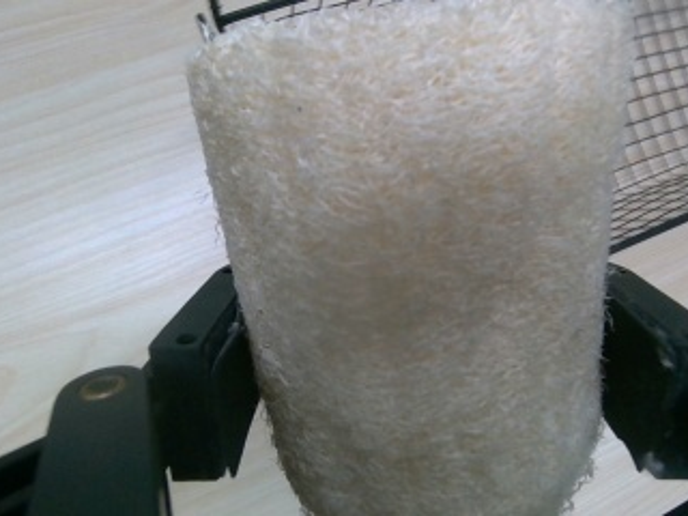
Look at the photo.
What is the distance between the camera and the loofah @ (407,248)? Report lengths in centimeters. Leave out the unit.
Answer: 5.6
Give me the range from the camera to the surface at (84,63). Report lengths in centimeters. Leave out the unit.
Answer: 24.8
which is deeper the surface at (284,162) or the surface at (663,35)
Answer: surface at (663,35)
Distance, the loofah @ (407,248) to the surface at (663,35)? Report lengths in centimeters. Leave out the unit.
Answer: 34.0
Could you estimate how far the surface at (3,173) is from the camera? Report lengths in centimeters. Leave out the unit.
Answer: 24.5
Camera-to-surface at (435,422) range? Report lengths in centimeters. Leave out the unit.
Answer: 6.4
